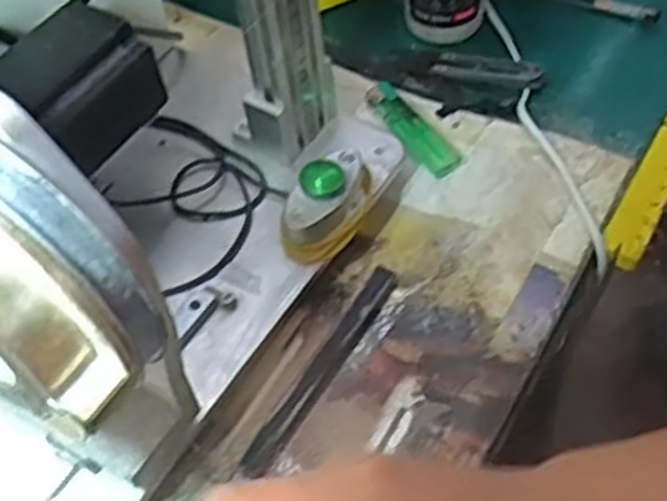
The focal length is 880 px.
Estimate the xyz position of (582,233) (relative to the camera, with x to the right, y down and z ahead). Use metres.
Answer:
(0.130, -0.009, 0.451)

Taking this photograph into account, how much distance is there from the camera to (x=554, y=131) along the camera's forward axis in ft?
1.62

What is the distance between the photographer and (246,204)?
46.9 centimetres

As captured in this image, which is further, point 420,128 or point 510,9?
point 510,9

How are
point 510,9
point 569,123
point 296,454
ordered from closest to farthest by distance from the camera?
point 296,454 → point 569,123 → point 510,9

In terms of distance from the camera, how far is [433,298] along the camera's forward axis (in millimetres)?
449

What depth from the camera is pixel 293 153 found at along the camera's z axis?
48.6cm

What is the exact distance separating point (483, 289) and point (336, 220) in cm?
8.3

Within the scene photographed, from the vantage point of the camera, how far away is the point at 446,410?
0.41m

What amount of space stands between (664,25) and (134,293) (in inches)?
15.48

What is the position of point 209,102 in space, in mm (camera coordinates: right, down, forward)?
(-73, -88, 524)

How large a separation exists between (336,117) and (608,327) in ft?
2.53

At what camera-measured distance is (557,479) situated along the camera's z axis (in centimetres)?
29.7

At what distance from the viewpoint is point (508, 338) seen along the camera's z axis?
0.43 metres

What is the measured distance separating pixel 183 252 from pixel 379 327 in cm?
10.9

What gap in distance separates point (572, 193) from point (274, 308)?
170mm

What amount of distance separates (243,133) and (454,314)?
157 millimetres

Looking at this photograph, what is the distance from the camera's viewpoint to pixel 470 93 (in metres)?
0.53

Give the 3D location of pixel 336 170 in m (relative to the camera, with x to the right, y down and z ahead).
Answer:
(0.002, -0.041, 0.447)

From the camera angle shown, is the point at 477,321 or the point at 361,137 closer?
the point at 477,321

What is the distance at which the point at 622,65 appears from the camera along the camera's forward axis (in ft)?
1.70

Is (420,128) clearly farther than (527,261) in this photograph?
Yes

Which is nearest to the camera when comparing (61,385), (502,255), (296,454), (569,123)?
(61,385)
